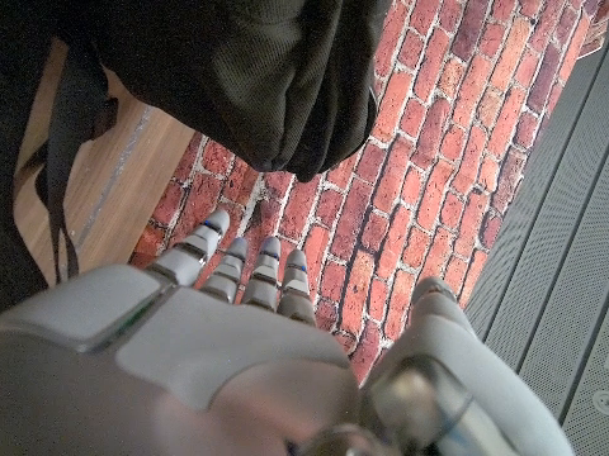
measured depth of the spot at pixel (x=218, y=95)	136 millimetres
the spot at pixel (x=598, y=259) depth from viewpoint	1218 millimetres
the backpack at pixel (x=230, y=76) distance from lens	127 millimetres
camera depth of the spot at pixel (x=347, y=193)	694 millimetres
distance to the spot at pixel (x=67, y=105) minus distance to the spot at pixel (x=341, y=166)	-540 millimetres
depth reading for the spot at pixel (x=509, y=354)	1324 millimetres
